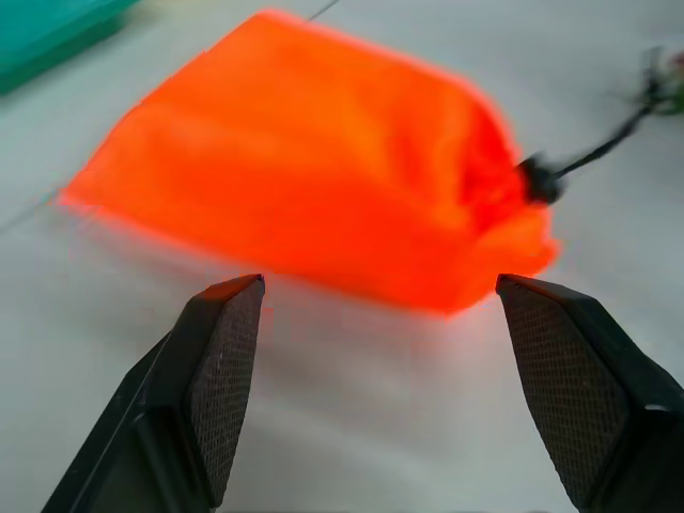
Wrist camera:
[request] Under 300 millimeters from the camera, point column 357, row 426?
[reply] Yes.
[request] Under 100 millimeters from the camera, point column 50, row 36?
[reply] No.
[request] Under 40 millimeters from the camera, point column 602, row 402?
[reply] No.
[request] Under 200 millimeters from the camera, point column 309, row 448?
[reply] Yes.
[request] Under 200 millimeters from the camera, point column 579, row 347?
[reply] Yes.
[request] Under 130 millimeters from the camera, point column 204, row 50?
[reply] No.
